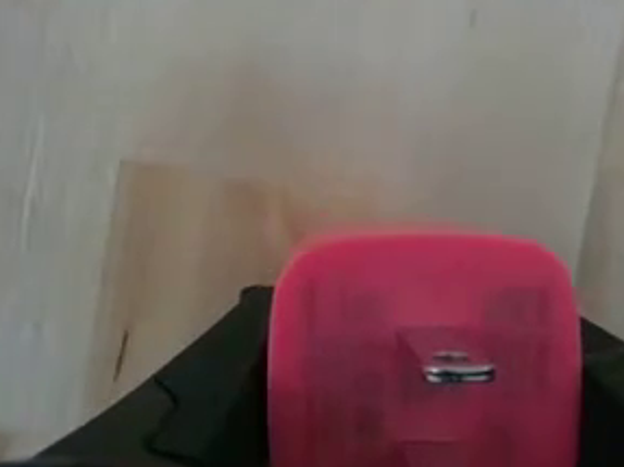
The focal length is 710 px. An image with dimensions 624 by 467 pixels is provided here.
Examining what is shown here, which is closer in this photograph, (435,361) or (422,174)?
(435,361)

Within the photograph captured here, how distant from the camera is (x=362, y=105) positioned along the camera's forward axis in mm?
119

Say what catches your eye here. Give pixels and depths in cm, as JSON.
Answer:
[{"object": "pink cube", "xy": [427, 381], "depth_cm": 7.2}]

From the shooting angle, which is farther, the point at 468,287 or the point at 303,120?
the point at 303,120

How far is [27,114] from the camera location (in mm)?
110

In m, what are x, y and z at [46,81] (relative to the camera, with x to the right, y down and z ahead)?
(-0.041, -0.024, 0.110)

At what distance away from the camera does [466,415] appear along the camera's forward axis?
0.07m

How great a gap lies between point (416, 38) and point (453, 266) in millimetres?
59

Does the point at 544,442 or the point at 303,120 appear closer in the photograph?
the point at 544,442

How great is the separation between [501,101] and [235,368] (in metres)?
0.07

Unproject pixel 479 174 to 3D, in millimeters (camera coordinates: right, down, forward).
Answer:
(30, -11, 125)

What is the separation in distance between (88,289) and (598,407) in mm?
80

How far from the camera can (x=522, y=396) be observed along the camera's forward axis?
73 millimetres

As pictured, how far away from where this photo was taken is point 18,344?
0.12 m

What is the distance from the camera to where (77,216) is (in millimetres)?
114

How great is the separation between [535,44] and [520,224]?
0.107 feet

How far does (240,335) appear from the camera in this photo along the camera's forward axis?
0.09m

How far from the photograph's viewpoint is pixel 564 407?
0.07 metres
